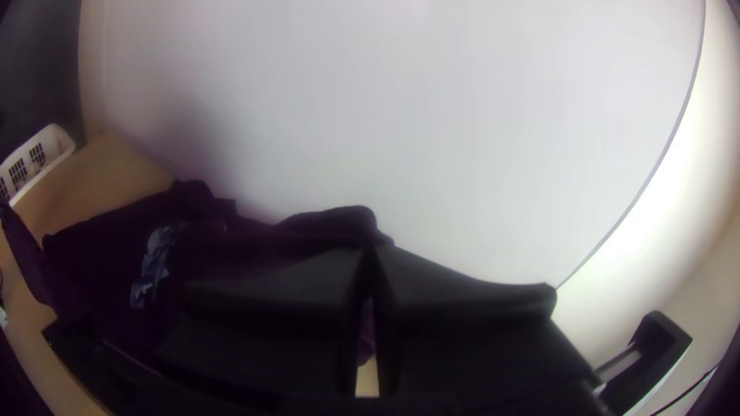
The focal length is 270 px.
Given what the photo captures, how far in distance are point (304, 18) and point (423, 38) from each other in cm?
21.8

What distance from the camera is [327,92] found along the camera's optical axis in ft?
1.57

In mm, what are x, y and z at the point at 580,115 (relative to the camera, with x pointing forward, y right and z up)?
(386, 406, 118)

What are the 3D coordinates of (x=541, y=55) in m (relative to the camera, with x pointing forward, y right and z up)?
(0.359, 0.300, 0.213)

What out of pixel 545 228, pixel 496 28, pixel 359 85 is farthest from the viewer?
pixel 545 228

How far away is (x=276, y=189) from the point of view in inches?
24.54

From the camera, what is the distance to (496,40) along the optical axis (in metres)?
0.37

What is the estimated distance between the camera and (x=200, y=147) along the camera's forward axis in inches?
24.03

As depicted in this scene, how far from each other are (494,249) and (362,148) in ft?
1.31

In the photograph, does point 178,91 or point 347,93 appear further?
point 178,91

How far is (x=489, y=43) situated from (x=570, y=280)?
2.307ft

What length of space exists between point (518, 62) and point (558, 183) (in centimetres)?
27.2

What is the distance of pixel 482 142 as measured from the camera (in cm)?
46.4

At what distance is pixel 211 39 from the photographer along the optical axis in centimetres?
45.7

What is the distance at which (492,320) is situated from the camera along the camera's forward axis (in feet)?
0.12

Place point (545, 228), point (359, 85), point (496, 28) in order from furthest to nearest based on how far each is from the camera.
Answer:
1. point (545, 228)
2. point (359, 85)
3. point (496, 28)

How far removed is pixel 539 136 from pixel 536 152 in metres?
0.03

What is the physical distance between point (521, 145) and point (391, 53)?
0.978 ft

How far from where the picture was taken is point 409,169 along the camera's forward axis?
0.53 m

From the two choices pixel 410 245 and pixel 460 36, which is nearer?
pixel 460 36

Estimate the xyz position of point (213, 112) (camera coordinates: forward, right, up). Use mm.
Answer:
(550, -381, 155)

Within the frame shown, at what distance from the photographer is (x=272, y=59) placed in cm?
46.3
